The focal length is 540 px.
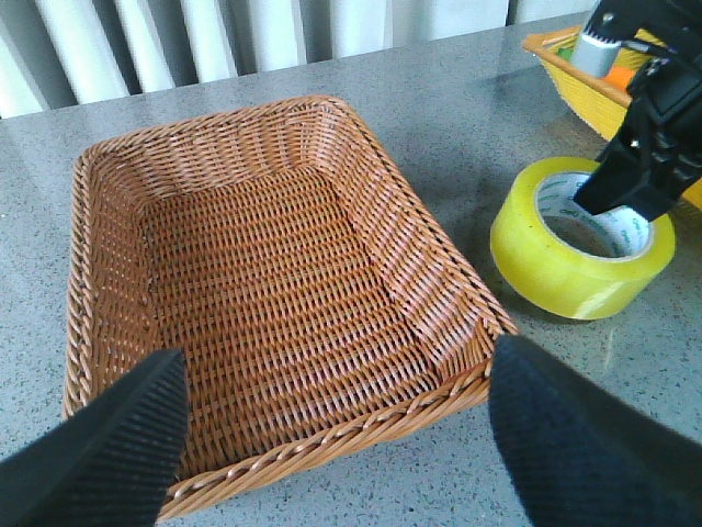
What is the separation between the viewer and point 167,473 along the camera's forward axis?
9.4 centimetres

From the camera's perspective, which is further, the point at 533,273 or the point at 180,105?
the point at 180,105

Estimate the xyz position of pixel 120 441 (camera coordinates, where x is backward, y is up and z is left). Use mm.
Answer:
(-78, -29, 33)

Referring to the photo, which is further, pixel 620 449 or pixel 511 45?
pixel 511 45

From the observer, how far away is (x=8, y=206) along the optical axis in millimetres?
512

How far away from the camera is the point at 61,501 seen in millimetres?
64

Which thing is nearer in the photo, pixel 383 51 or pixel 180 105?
pixel 180 105

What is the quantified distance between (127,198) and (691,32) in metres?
0.426

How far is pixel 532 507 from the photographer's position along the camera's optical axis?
87mm

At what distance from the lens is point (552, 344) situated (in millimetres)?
371

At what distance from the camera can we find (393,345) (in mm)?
360

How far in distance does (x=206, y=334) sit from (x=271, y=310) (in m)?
0.047

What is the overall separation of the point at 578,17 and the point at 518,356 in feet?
2.686

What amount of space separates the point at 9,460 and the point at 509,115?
1.952 ft

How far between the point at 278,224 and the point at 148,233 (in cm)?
10.9

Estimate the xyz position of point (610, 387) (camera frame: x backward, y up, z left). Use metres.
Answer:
(-0.347, -0.095, -0.166)

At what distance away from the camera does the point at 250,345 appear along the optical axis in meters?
0.367

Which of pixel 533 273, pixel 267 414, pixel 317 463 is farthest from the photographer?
pixel 533 273

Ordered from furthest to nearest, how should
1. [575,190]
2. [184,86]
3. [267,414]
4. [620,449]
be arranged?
1. [184,86]
2. [575,190]
3. [267,414]
4. [620,449]

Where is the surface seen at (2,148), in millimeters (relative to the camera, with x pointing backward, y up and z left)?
(-584, 97, 376)

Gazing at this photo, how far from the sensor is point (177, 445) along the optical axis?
0.099m

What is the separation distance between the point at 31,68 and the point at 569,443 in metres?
0.712

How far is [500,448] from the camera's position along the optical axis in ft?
0.327
